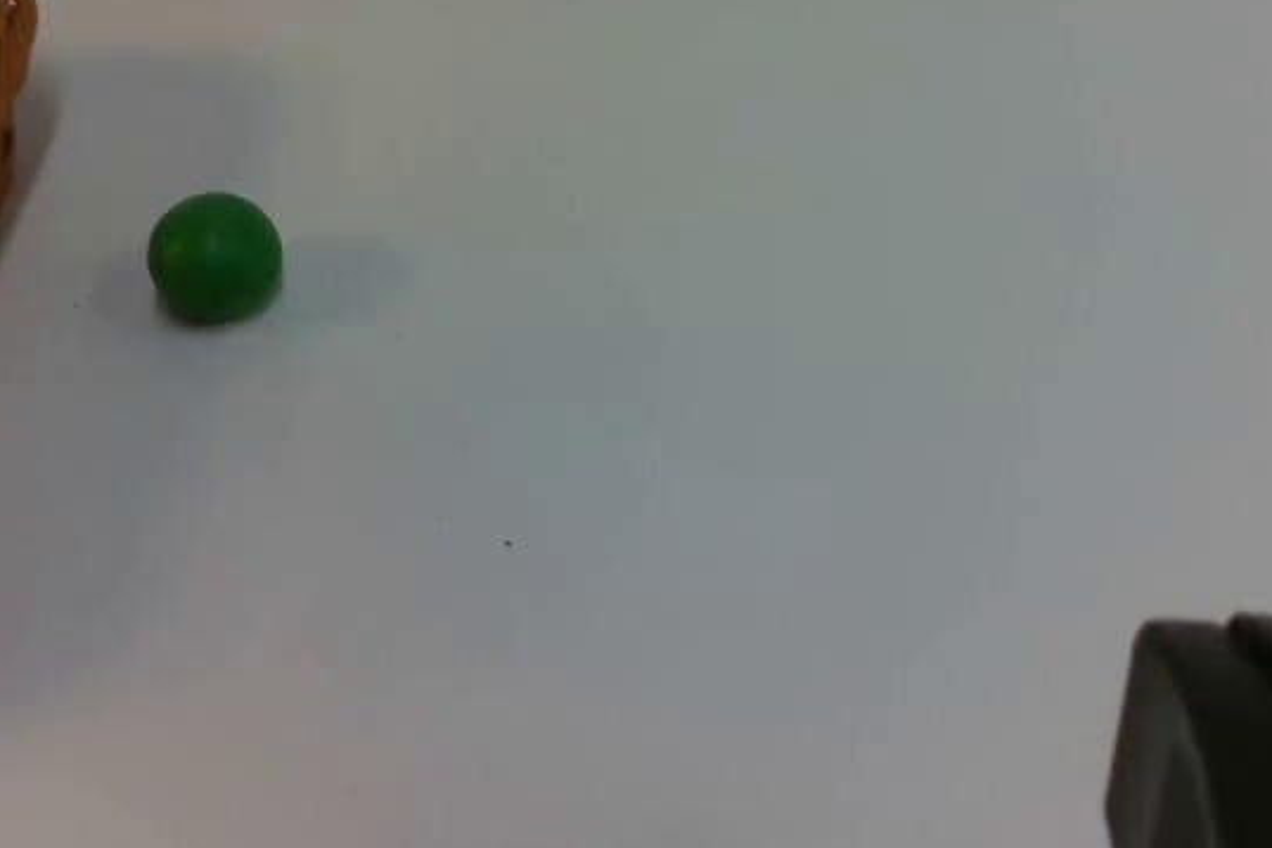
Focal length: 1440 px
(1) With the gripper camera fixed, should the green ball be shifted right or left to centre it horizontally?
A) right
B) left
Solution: A) right
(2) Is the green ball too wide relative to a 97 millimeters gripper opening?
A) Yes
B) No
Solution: B) No
